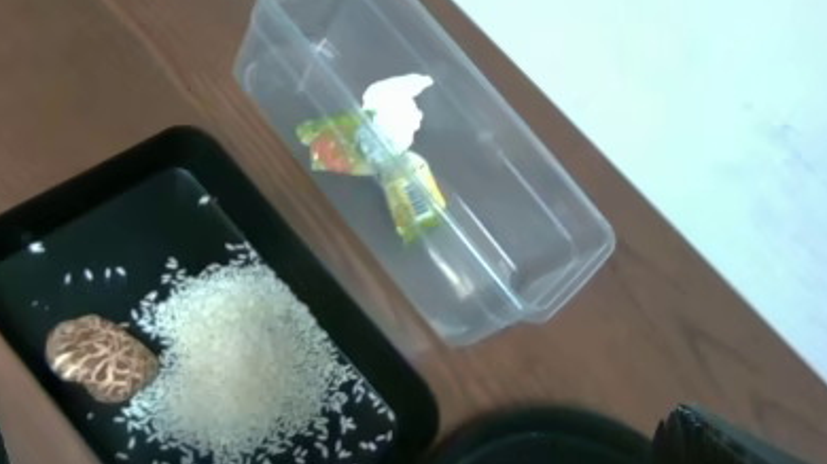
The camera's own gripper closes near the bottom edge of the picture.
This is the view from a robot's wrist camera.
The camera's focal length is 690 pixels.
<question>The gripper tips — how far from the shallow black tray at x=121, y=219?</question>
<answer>Around 396 mm</answer>
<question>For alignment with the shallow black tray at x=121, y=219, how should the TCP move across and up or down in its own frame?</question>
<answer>141 mm to the left and 143 mm down</answer>
